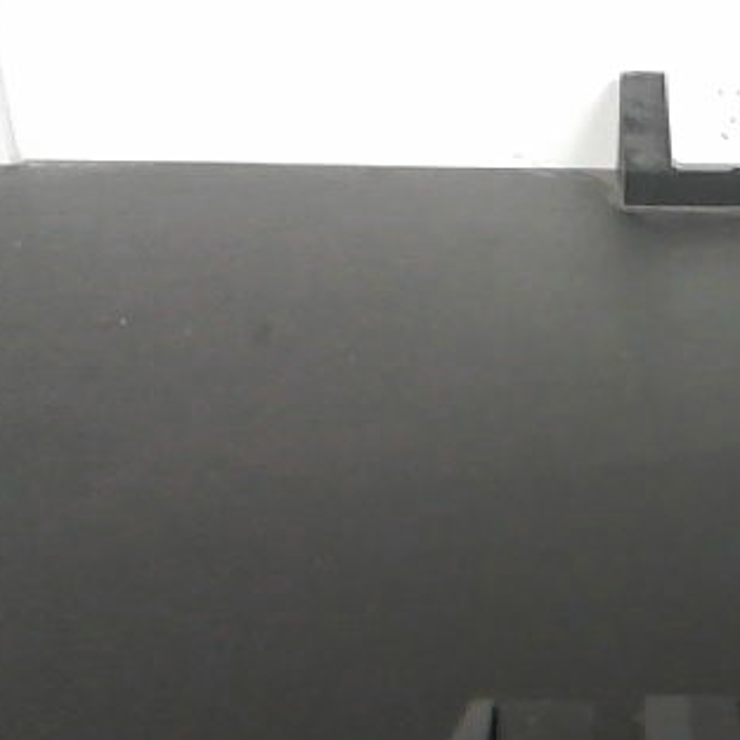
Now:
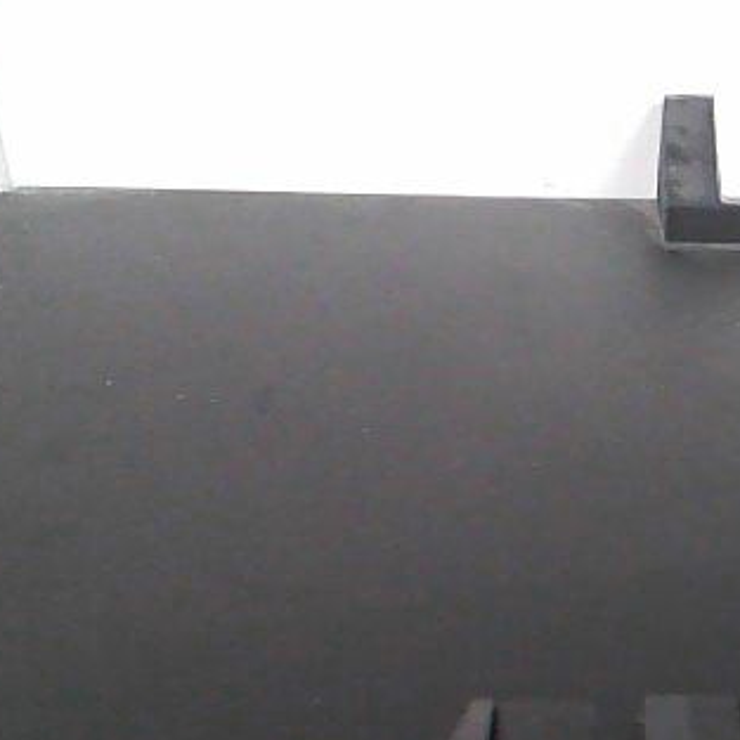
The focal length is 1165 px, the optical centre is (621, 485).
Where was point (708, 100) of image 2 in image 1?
[660, 76]
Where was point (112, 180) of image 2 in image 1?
[112, 153]
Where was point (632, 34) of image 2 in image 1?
[592, 16]
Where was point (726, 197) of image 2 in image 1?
[679, 163]
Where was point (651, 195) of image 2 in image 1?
[610, 163]
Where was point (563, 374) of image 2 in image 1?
[531, 315]
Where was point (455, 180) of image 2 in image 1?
[431, 152]
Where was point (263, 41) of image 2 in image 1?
[253, 23]
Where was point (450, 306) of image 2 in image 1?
[428, 260]
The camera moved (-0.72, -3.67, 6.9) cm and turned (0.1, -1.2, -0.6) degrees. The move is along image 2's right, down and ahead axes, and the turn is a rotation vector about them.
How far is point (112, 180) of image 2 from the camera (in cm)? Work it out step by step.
Same point in image 1: (112, 153)
Lens distortion: small
Without the rotation = (112, 153) rotated by (-0.1, 1.2, 0.6) degrees = (144, 153)
Disparity in x = 144 - 112 = 32 px
Pixels from centre = 144 - 621 = -477 px
Depth = (focal length * move right - pixels from centre * move ahead) / disparity = (1165 * (-0.72) - (-477) * 6.9) / 32 = (-838.8 - (-3291.3)) / 32 = 2452.5 / 32 = 76.6 cm
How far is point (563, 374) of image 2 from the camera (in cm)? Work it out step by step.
Same point in image 1: (531, 315)
Lens distortion: small
Without the rotation = (531, 315) rotated by (-0.1, 1.2, 0.6) degrees = (557, 317)
Disparity in y = 317 - 374 = -57 px
Pixels from centre = 317 - 485 = -168 px
Depth = (focal length * move down - pixels from centre * move ahead) / disparity = (1165 * (-3.67) - (-168) * 6.9) / (-57) = (-4275.55 - (-1159.2)) / (-57) = -3116.35 / (-57) = 54.7 cm
